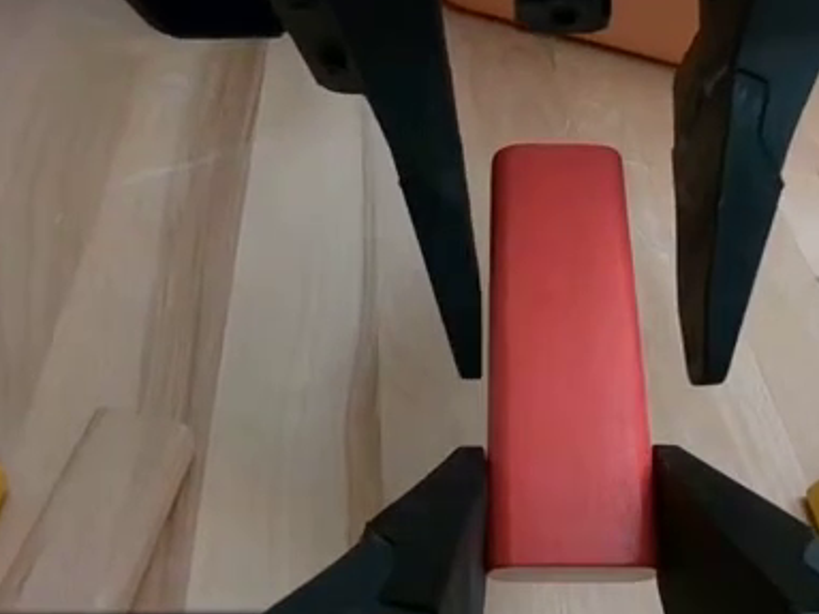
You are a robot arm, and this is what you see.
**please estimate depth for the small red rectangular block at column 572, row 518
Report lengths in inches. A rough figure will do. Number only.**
4

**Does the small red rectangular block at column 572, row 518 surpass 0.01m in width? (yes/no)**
Yes.

